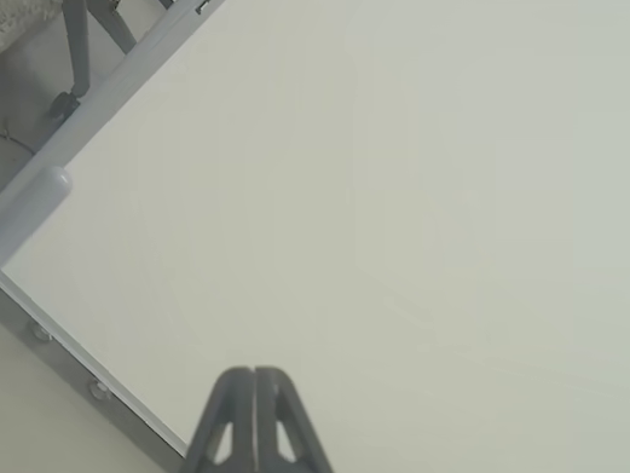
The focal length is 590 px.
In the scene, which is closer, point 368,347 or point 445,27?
point 445,27

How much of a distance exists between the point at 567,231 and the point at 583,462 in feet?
1.100

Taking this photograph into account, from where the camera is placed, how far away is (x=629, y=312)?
0.706 meters

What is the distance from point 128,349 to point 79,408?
13.8cm

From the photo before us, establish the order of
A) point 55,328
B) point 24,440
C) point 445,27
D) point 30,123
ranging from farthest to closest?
point 30,123 > point 55,328 > point 24,440 > point 445,27

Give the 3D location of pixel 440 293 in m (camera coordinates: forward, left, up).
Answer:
(0.711, -0.148, -0.068)

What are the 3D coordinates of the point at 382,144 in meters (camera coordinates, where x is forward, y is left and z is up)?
(0.659, -0.070, 0.095)

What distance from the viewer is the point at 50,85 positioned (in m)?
1.408

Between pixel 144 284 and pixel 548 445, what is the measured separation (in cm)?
57.2

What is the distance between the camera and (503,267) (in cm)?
69.6

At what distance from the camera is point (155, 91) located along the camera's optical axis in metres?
0.654

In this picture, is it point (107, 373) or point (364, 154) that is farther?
point (107, 373)

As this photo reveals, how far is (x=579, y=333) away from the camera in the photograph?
0.719m

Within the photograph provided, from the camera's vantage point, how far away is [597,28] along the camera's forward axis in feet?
2.017

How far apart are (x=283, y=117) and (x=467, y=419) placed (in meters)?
0.448

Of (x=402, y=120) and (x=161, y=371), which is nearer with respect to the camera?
(x=402, y=120)

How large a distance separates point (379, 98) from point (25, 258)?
471mm

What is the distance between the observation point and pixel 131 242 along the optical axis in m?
0.711

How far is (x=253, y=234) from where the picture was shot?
69.9cm

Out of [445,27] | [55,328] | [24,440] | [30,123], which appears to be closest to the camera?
[445,27]

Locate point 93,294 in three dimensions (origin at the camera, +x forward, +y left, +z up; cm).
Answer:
(73.8, 28.5, -7.3)

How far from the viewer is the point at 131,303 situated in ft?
2.425

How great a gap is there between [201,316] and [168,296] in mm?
48
